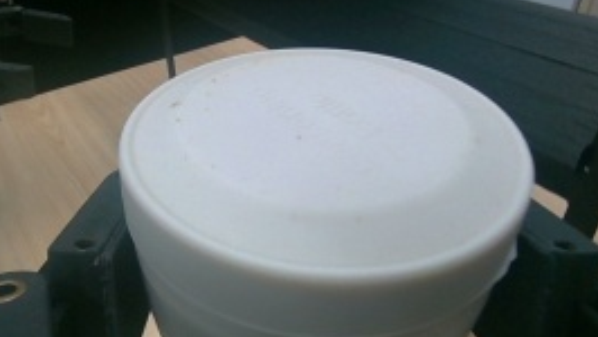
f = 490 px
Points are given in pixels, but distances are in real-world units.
**Could you work out the distance between the spot at pixel (500, 198) and the spot at pixel (342, 70)? Tell me briefly.**
32mm

**Quick sanity check: the spot at pixel (342, 70) more than 200mm out from the camera? Answer yes or no.**
No

**Checking: how far is the spot at pixel (585, 30) from my camera right now? Tell me briefly.**
Depth: 364mm.

**what is distance of the spot at pixel (365, 5) to the camera
Tell me briefly.**
Close to 416mm.

**What's the range from the camera to the spot at pixel (7, 95)? Tell me briefly.**
Estimated at 334mm.

**From this vantage point, how far off is the spot at pixel (556, 241)? Tell me briefly.**
77mm from the camera.

**Let me check the distance from the spot at pixel (250, 88) to the spot at pixel (7, 95). Tell me briefly.**
Roughly 333mm.

**depth from camera for the spot at pixel (500, 198)
Tell me briefly.**
It's about 58mm away.

